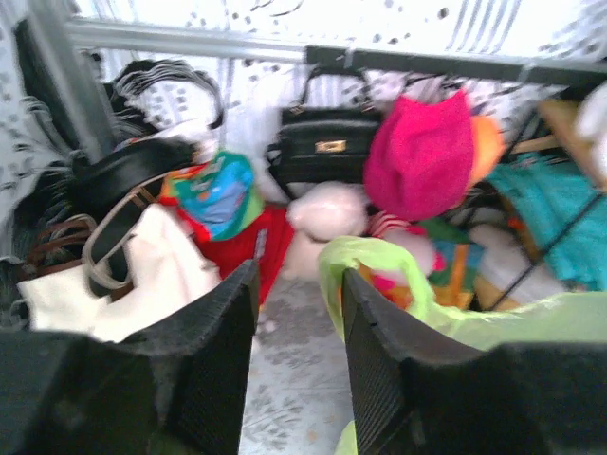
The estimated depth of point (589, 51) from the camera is 56.0 centimeters.
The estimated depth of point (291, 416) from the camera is 60.7 centimeters.
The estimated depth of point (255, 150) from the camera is 70.6 centimeters.
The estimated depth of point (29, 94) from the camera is 52.4 centimeters.
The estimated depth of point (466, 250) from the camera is 76.2 centimeters.
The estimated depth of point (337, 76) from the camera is 59.8 centimeters.
